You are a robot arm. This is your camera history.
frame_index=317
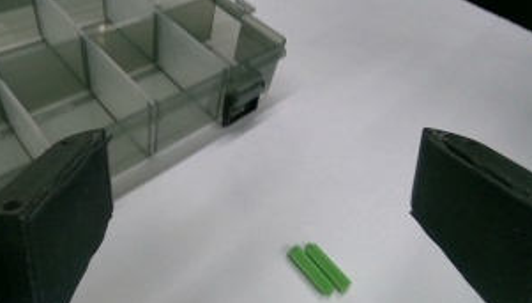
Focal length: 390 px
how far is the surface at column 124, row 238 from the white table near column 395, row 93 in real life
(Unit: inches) 8.5 in
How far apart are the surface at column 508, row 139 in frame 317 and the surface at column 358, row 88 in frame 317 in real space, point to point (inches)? 4.3 in
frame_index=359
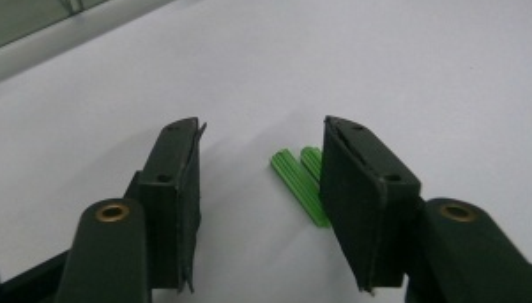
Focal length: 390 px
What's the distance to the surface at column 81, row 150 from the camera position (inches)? 4.3 in
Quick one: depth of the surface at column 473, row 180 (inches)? 5.1 in
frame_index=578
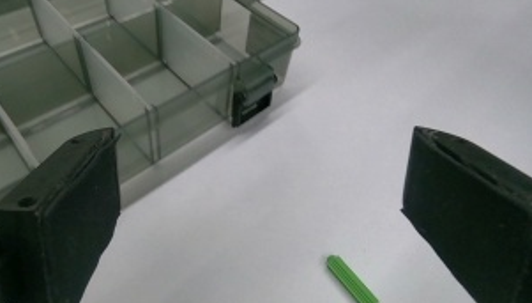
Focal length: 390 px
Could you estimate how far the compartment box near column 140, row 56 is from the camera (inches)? 8.5 in
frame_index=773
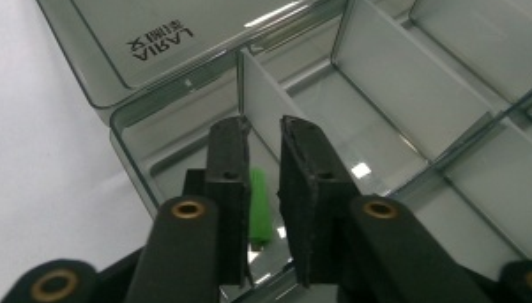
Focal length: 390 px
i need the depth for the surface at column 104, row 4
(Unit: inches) 6.9 in
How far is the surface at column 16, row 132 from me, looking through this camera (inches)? 6.0 in
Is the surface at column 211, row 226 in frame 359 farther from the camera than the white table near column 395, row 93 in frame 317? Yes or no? no
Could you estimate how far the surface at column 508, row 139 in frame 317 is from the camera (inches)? 11.3 in
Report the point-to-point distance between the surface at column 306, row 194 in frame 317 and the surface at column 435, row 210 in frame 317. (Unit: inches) 4.8 in
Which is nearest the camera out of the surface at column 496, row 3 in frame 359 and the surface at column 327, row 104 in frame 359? the surface at column 327, row 104 in frame 359
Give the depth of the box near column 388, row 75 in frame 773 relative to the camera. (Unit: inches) 5.8 in
